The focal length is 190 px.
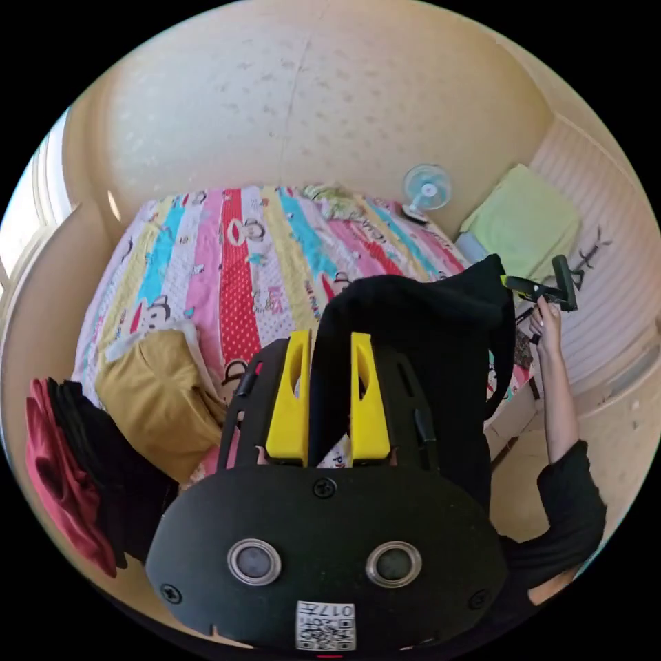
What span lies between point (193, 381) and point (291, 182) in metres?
1.286

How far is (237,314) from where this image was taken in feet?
1.638

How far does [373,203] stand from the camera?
3.852 feet

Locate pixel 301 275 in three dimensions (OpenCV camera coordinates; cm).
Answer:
(-10.4, -20.9, 63.3)

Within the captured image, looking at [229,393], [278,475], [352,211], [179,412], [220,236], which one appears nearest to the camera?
[278,475]

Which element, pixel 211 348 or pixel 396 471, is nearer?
pixel 396 471

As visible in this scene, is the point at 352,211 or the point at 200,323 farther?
the point at 352,211

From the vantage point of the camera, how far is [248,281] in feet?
1.843

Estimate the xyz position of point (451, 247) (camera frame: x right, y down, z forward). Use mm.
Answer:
(826, -620, 1115)

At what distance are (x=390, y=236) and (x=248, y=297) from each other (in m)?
0.838

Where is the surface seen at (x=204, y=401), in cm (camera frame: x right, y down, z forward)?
(-23.2, 11.7, 29.4)

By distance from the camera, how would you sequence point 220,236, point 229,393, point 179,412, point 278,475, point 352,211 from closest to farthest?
point 278,475
point 179,412
point 229,393
point 220,236
point 352,211

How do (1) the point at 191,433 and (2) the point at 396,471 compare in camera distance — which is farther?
(1) the point at 191,433

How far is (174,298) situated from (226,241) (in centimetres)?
31.7

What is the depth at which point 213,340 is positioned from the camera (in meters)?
0.449

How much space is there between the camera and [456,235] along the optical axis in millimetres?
1778

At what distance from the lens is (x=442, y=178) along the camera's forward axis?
0.883 meters

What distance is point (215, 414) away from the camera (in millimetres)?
301

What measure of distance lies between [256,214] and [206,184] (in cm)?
52.9

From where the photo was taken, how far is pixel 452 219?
1.583 m

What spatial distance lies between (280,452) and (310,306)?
53.3cm

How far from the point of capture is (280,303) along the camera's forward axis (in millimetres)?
554

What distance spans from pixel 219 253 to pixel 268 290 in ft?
0.887
